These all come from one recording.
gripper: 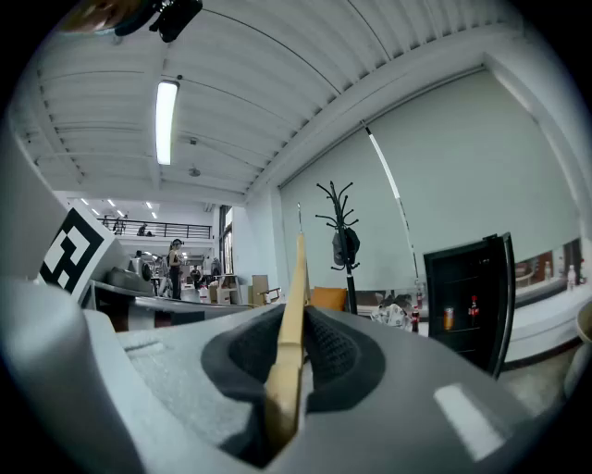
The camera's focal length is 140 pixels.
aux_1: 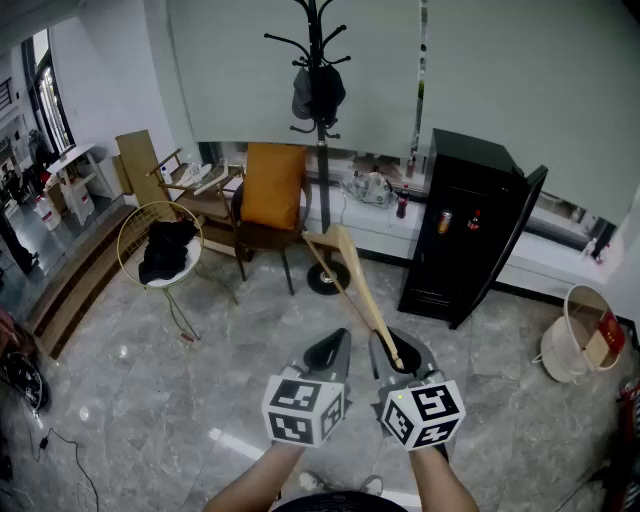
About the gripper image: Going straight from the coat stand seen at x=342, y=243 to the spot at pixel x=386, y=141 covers 121cm.
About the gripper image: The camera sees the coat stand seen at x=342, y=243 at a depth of 101cm.
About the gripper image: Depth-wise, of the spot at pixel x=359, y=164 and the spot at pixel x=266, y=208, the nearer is the spot at pixel x=359, y=164.
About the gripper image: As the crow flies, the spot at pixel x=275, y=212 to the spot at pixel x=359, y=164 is 151cm.
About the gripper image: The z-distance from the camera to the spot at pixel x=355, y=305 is 91cm.
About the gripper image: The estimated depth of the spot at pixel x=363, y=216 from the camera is 134cm.
